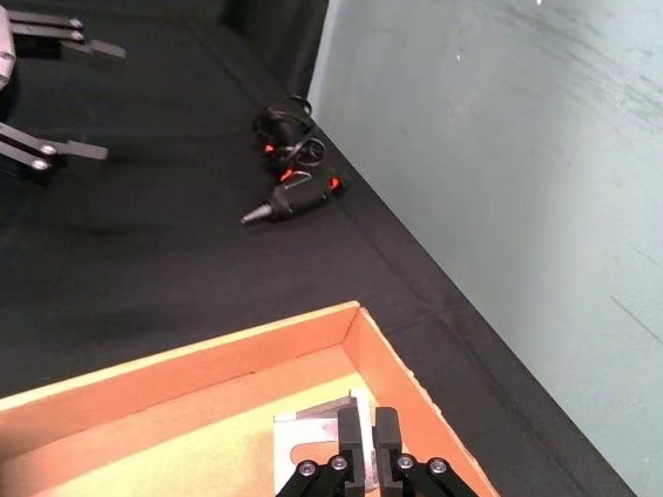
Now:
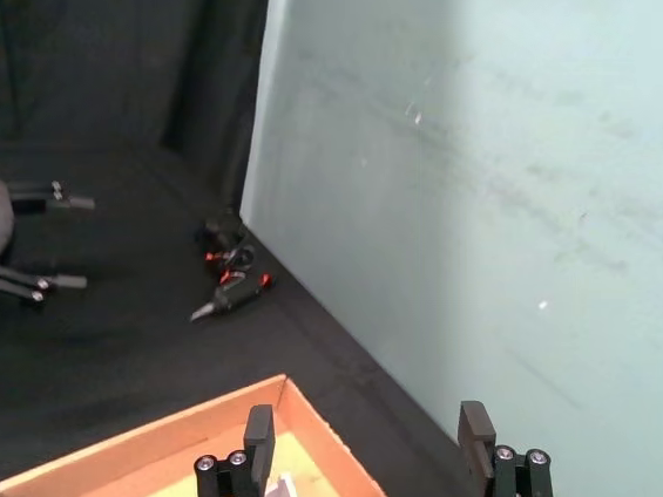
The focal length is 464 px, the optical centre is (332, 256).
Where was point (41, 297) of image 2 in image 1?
[45, 165]
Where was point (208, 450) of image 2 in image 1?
[254, 386]
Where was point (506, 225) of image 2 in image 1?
[643, 144]
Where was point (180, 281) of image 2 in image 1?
[232, 176]
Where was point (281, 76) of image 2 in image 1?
out of view
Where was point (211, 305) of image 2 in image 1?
[268, 207]
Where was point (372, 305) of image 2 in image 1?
[446, 231]
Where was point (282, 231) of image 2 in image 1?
[348, 140]
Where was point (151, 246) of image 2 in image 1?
[201, 132]
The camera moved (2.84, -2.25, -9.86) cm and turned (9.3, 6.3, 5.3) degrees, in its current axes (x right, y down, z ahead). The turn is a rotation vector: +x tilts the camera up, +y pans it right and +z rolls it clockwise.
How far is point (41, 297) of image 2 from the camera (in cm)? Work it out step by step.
In image 1: (45, 165)
Lens distortion: small
Without the rotation = (45, 165) rotated by (-9.3, -6.3, -5.3) degrees = (-30, 268)
Parallax in x = -30 - 41 = -71 px
Pixels from centre = -30 - 332 = -362 px
Depth = (focal length * move right - pixels from centre * move ahead) / parallax = (464 * 2.84 - (-362) * (-9.86)) / (-71) = (1317.76 - 3569.32) / (-71) = -2251.56 / (-71) = 31.7 cm
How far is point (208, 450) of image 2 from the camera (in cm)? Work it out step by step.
In image 1: (254, 386)
Lens distortion: small
Without the rotation = (254, 386) rotated by (-9.3, -6.3, -5.3) degrees = (211, 486)
Parallax in y = 486 - 450 = 36 px
Pixels from centre = 486 - 256 = 230 px
Depth = (focal length * move down - pixels from centre * move ahead) / parallax = (464 * (-2.25) - 230 * (-9.86)) / 36 = (-1044 - (-2267.8)) / 36 = 1223.8 / 36 = 34.0 cm
